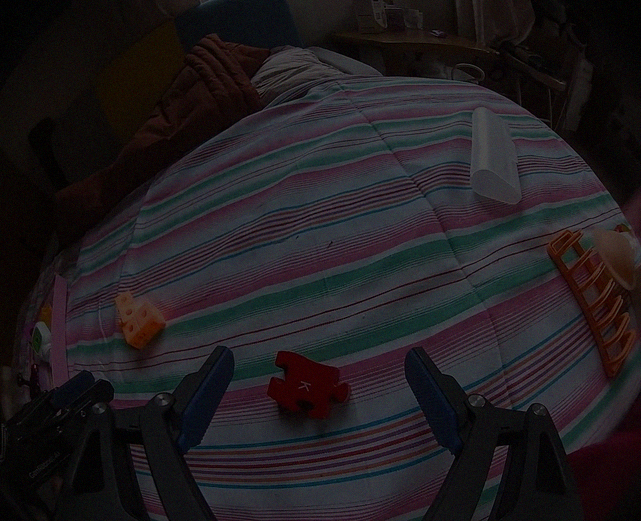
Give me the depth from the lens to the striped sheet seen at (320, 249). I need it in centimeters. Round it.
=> I'd say 19 cm.
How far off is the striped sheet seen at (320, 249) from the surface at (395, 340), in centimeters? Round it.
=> 9 cm
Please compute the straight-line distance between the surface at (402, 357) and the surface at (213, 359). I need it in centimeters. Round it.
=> It's about 10 cm.
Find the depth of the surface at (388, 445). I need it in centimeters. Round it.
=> Close to 11 cm.
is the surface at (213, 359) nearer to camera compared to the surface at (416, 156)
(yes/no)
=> Yes.
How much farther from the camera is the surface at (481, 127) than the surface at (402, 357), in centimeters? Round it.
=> That's about 5 cm.
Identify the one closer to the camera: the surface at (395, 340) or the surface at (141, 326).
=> The surface at (395, 340), by the look of it.
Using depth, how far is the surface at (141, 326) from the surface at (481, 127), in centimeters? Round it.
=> The distance is about 39 cm.
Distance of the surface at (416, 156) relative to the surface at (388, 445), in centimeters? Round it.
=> Looks like 25 cm.
